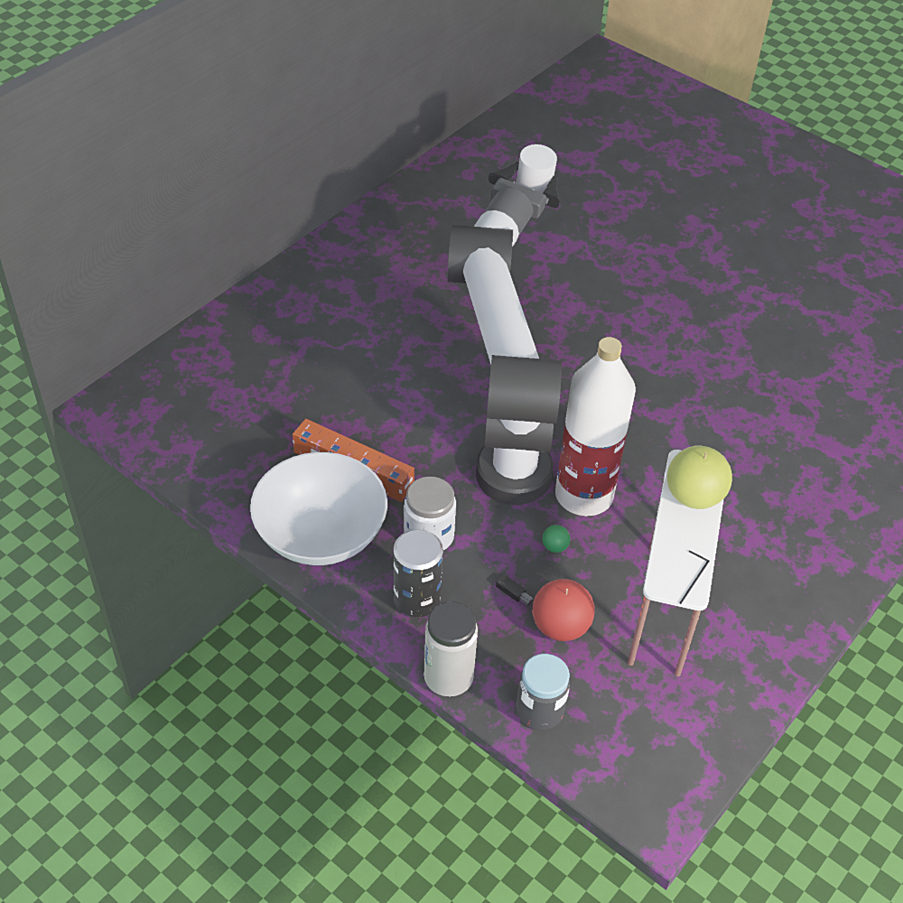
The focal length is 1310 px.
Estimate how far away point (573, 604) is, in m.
1.746
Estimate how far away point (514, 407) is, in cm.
174.9
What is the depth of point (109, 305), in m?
2.019
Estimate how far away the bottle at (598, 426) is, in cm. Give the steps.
Physical span ≈ 8.5 cm
Opposite edges: (566, 422), (626, 431)
Span in pixels = √((626 - 566)² + (431 - 422)²) = 61 px
Distance = focal length · physical span / span in pixels = 1310 · 8.5 / 61 = 182.5 cm
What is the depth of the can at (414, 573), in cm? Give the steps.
Physical span ≈ 6.4 cm
Opposite edges: (394, 573), (442, 573)
Span in pixels = 442 - 394 = 48 px
Distance = focal length · physical span / span in pixels = 1310 · 6.4 / 48 = 174.7 cm
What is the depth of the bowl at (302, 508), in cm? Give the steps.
Physical span ≈ 19.3 cm
Opposite edges: (250, 508), (386, 508)
Span in pixels = 386 - 250 = 136 px
Distance = focal length · physical span / span in pixels = 1310 · 19.3 / 136 = 185.9 cm
